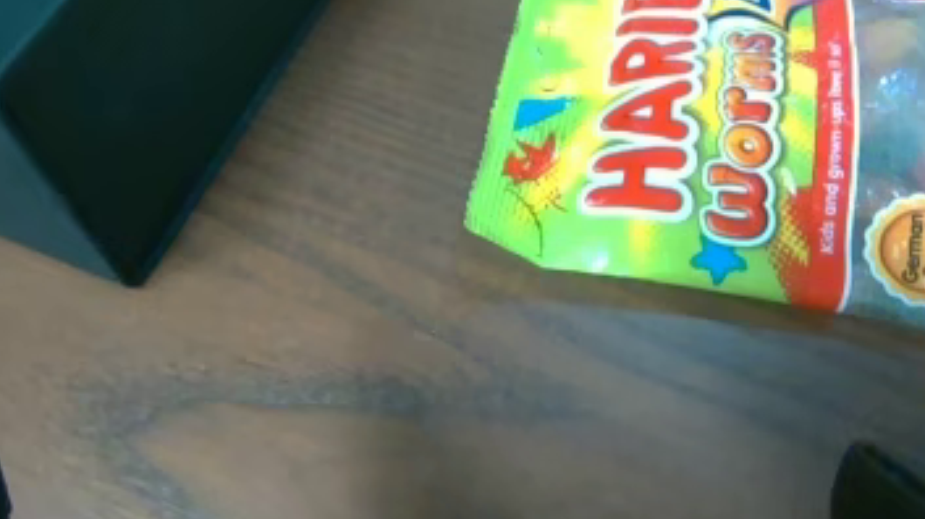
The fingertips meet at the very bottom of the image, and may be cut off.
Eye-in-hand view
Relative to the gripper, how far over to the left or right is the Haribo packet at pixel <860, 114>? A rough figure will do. Right: 111 millimetres
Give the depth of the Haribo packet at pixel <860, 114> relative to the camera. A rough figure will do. About 209 millimetres
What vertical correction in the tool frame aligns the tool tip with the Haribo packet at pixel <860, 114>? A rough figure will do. Up: 4 millimetres
